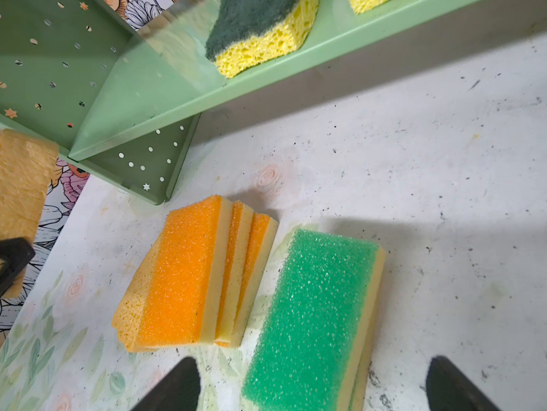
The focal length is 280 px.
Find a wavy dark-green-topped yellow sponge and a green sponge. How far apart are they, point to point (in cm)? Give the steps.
Wavy dark-green-topped yellow sponge: at (268, 3), depth ≈ 15.8 cm
Green sponge: at (299, 381), depth ≈ 17.3 cm
Difference in the image plane ≈ 20.6 cm
Depth difference = 17.3 − 15.8 = 1.5 cm
Distance = √(difference in the image plane² + depth difference²) = √(20.6² + 1.5²) = 20.7 cm
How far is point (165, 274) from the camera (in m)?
0.246
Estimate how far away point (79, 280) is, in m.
0.461
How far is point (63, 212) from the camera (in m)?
0.645
